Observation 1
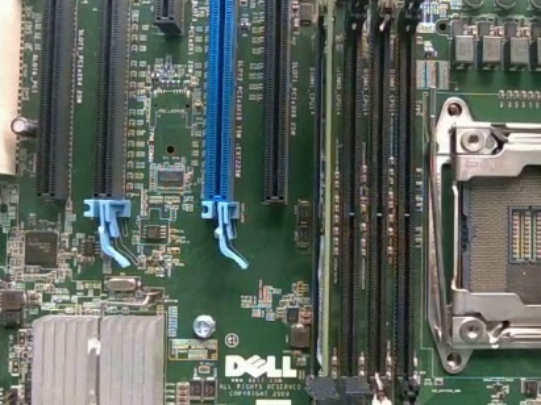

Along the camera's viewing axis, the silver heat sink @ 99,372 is 19.0 cm out.
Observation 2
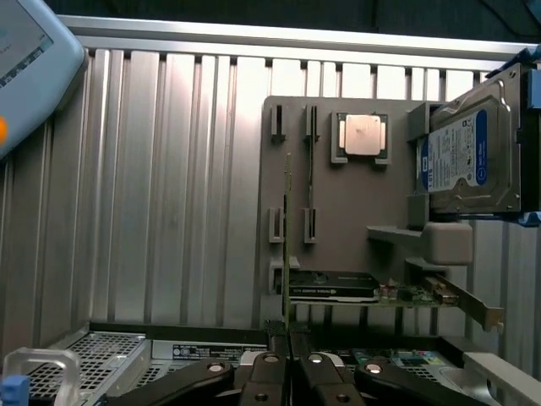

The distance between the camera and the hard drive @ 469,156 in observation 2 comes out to 26.8 cm.
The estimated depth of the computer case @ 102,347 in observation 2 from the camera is 31.8 cm.
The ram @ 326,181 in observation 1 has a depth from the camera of 18.9 cm.
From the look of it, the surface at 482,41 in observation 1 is 18.8 cm from the camera.
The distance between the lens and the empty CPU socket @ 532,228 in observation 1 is 18.7 cm.
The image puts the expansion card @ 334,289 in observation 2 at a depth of 28.7 cm.
